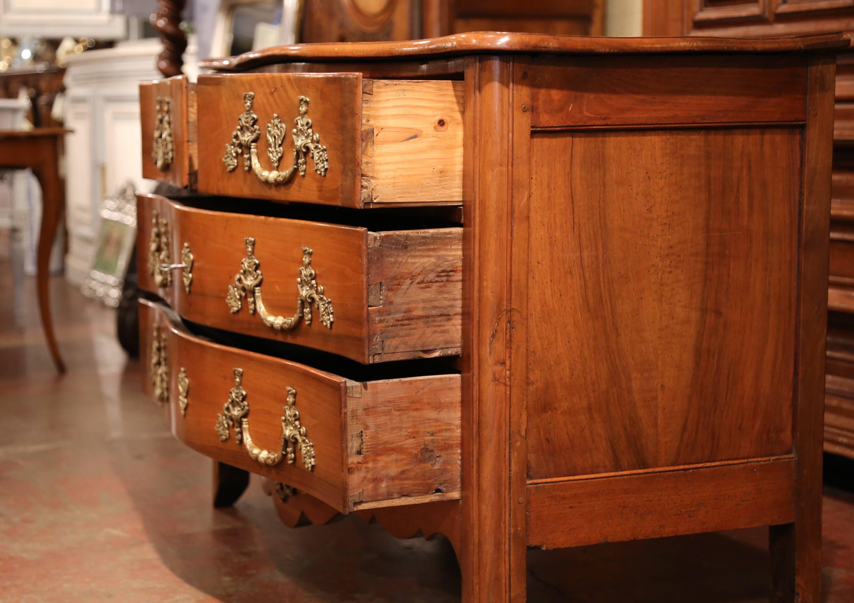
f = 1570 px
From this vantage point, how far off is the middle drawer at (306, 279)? ~8.6 feet
